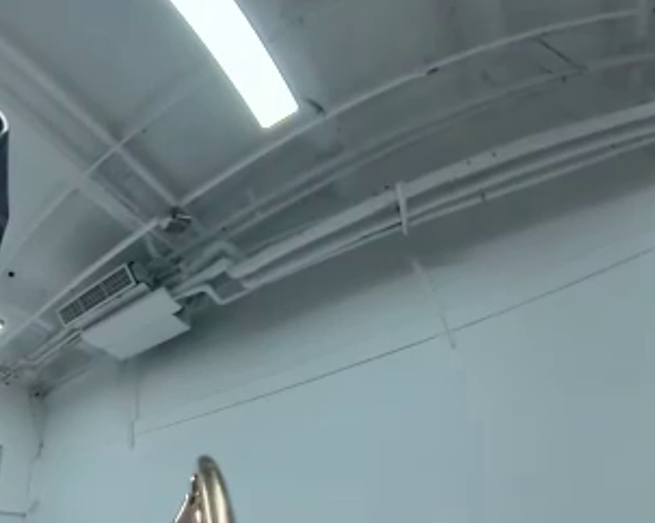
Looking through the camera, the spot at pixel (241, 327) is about 2.43 m away.
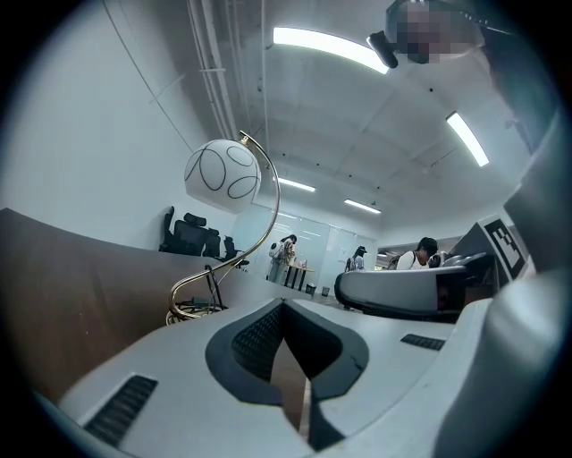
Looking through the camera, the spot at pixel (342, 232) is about 4.49 m away.
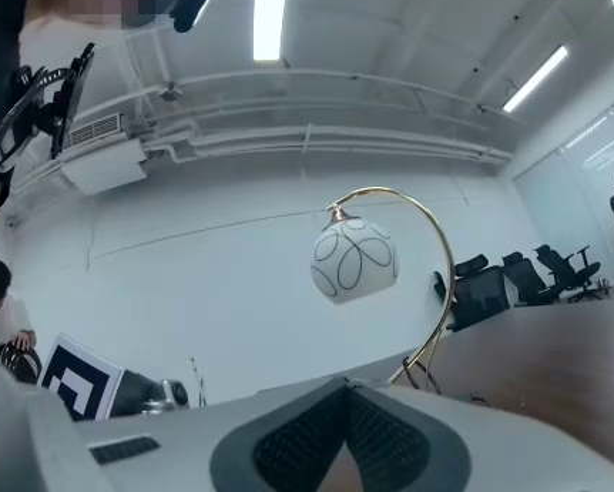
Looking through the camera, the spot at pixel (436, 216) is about 2.48 m away.
